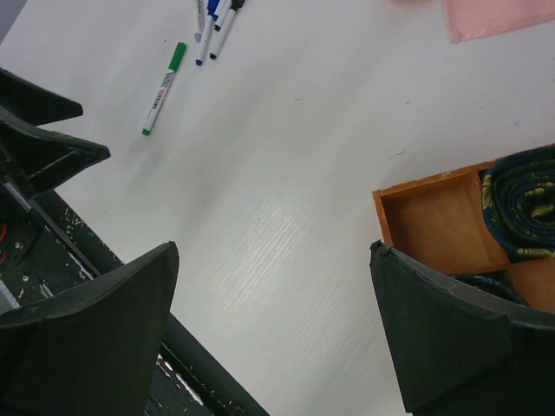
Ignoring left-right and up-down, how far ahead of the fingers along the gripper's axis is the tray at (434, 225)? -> around 114 mm
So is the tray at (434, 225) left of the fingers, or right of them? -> right
